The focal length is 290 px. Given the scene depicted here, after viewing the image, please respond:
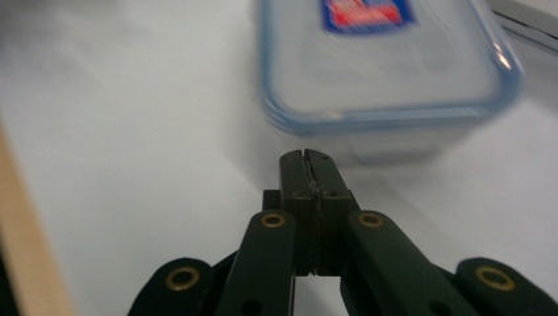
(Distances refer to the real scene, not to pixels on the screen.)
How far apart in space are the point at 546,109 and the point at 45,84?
0.303 metres

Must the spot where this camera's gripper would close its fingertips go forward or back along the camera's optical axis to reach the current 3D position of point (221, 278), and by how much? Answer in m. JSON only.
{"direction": "back", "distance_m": 0.052}

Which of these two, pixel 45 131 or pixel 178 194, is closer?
pixel 178 194

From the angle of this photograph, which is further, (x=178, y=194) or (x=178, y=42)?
(x=178, y=42)

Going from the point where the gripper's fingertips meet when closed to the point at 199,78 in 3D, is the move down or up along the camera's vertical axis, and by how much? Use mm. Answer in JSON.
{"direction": "up", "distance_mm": 57}

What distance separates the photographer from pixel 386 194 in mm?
135

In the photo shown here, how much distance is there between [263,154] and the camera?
0.499 ft

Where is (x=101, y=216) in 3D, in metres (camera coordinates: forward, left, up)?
(0.148, 0.092, -0.031)

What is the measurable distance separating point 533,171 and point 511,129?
0.076ft

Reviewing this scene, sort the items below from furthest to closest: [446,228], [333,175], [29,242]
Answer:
[29,242] > [446,228] > [333,175]

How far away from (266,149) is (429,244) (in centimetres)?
8.9

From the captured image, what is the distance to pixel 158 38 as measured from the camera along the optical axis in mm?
206

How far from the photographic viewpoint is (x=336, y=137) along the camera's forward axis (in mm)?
141

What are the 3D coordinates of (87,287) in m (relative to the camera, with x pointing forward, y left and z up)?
(0.132, 0.089, -0.061)

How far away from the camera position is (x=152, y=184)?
0.500 feet

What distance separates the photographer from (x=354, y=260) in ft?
0.219

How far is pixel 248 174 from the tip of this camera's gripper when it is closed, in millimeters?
44

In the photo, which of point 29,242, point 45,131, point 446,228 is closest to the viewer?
point 446,228

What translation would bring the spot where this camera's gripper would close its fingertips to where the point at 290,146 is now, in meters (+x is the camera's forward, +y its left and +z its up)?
(0.037, 0.003, 0.012)

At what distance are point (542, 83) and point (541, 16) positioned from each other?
0.121ft

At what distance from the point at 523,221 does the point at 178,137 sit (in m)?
0.173

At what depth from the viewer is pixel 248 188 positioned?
0.145m

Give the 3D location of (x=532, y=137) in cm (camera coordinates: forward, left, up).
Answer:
(13.9, -12.4, 1.0)

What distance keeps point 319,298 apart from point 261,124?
0.092 m

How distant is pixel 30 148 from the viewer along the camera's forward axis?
6.82 inches

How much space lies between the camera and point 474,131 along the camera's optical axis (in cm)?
14.4
